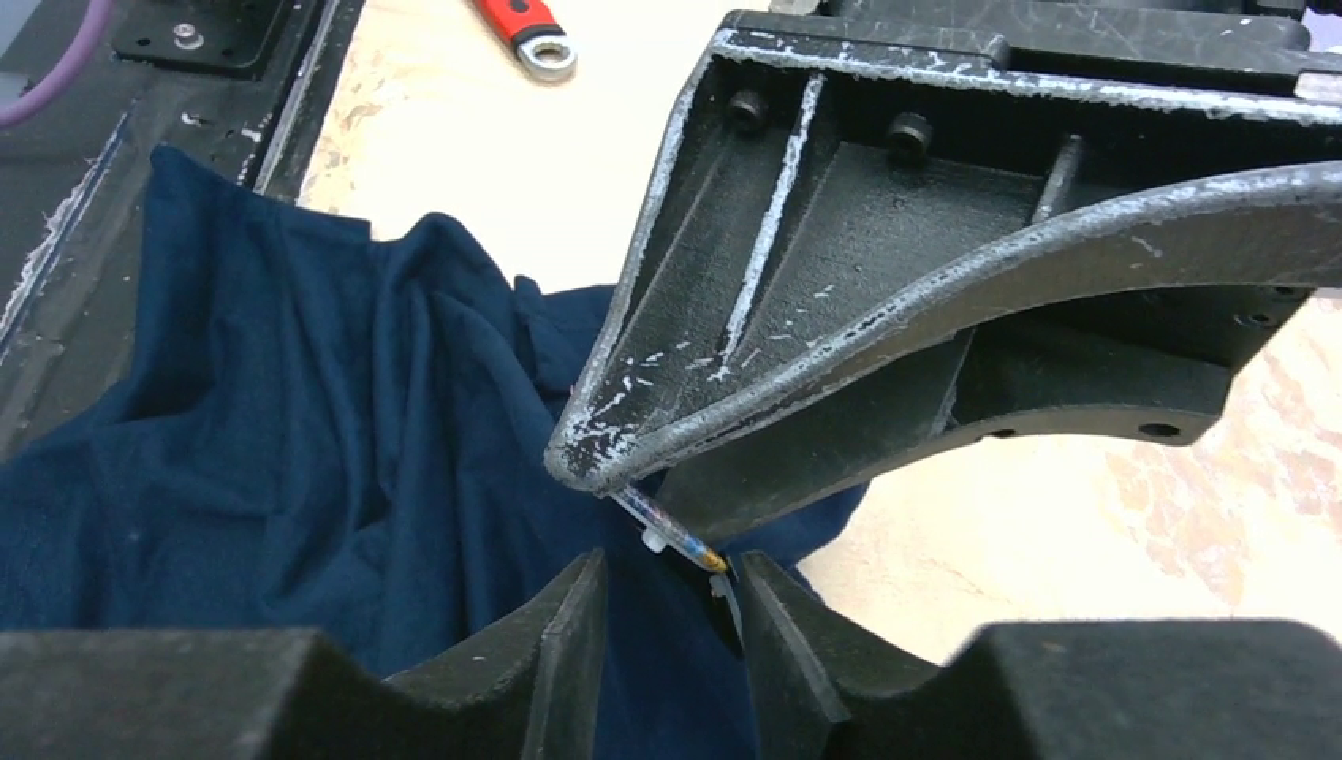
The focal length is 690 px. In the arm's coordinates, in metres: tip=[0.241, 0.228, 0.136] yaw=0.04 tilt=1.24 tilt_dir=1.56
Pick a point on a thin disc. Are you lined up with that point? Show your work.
Thin disc: pixel (673, 535)
Where the gripper would land if it went straight down: (624, 644)
Gap right in the picture ≈ 0.001 m
Gap up in the picture ≈ 0.006 m
Picture right, in the arm's axes = (cos(yaw), sin(yaw)) = (cos(0.04), sin(0.04)) = (0.999, 0.040)
Picture up, in the arm's axes = (-sin(yaw), cos(yaw)) = (-0.040, 0.999)
Move = gap right * picture right + gap up * picture up = 0.001 * (0.999, 0.040) + 0.006 * (-0.040, 0.999) = (0.001, 0.006) m
Target = tip + move = (0.241, 0.228) + (0.001, 0.006) = (0.242, 0.234) m
Length of the move = sqrt(0.001^2 + 0.006^2) = 0.006 m
Lined up (within 0.02 m)? 0.006 < 0.02, so yes
